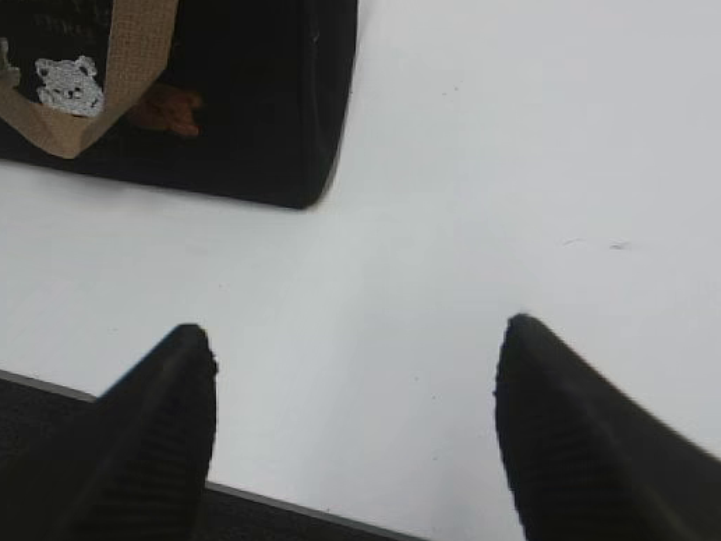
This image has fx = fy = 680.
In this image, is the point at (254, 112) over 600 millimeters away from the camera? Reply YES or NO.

NO

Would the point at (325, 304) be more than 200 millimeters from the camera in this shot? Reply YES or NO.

YES

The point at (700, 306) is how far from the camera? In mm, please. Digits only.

373

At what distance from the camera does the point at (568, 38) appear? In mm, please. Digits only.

468

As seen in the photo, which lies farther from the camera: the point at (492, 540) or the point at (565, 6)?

point at (565, 6)

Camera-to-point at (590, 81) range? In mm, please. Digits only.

449

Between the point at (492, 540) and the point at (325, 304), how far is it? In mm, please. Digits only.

138

